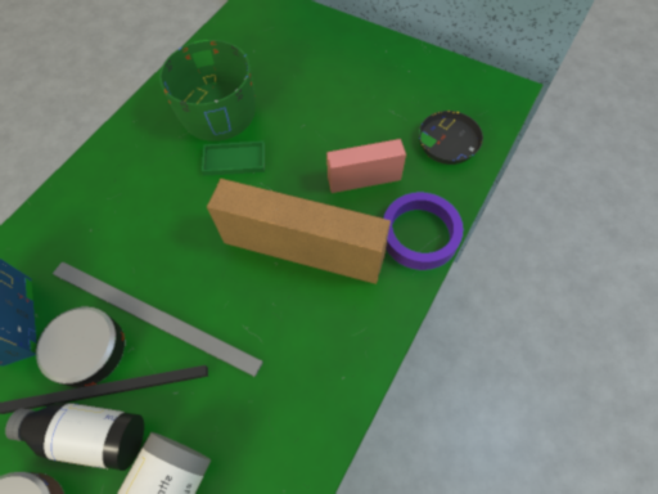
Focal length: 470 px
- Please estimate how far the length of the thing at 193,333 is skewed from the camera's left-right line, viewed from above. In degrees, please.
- 26°
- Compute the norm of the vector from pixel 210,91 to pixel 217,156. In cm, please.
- 12.0cm
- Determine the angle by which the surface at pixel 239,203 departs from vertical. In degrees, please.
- 90°
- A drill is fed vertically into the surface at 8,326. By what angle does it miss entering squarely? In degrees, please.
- 90°
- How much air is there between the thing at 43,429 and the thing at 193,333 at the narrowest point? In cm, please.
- 9.0cm
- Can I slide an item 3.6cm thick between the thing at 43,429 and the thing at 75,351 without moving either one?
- Nope
